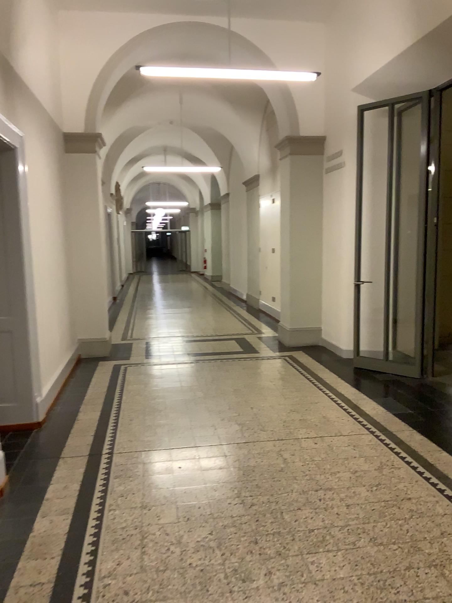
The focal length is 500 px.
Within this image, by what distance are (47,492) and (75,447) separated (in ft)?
2.23

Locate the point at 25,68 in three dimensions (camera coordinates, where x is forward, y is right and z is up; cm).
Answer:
(436, -174, 198)

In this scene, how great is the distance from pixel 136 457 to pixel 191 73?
10.1ft

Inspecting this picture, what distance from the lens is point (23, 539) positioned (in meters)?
2.63

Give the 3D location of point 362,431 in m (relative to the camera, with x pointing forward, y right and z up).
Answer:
(4.04, 1.12, -1.11)

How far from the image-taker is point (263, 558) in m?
2.48

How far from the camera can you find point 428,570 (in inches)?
93.1

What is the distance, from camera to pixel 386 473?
130 inches

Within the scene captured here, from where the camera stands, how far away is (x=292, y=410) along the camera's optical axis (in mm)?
4590

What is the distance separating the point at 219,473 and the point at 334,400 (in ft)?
6.01

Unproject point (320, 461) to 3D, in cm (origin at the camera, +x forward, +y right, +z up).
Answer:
(351, 67, -118)

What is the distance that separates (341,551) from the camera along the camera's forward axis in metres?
2.52

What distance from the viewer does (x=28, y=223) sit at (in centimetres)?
425

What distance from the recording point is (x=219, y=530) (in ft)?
8.89

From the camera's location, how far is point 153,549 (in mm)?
2555

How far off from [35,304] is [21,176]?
4.43 feet

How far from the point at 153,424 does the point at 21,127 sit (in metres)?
2.68
